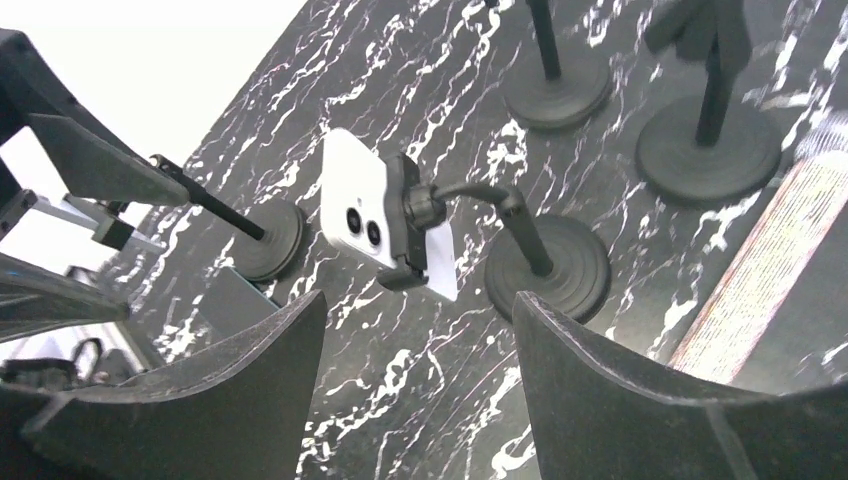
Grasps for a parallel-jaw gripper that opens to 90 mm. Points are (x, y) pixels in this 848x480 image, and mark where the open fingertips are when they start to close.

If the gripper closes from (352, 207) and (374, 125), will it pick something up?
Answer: No

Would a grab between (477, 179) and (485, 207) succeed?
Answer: Yes

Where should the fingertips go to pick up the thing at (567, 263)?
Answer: [[477, 173], [487, 213]]

